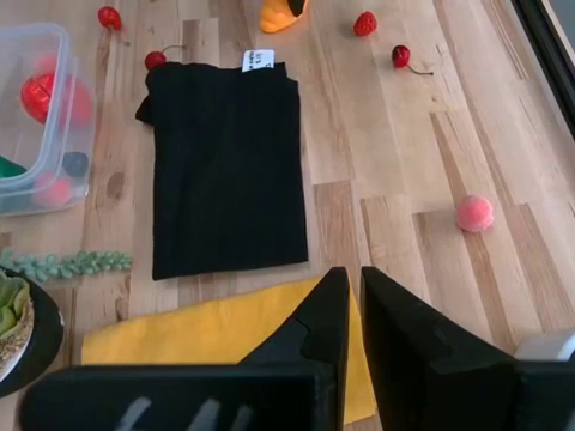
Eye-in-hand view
Relative to the camera, the yellow cloth at pixel (218, 329) sits at a depth of 0.331 m.
Of the spot at (343, 289) and the spot at (358, 109), the one in front from the camera's view is the spot at (343, 289).
The depth of the spot at (114, 250) is 0.380 m.
In camera coordinates, the spot at (122, 132) has a depth of 0.431 m.
Taking depth into account, the yellow cloth at pixel (218, 329) and the spot at (114, 250) are 0.131 m apart.
The spot at (22, 56) has a depth from the camera of 0.412 m.
Taking depth into account, the spot at (343, 289) and the spot at (465, 121) are 0.372 m apart.
The depth of the spot at (386, 68) is 0.432 m.
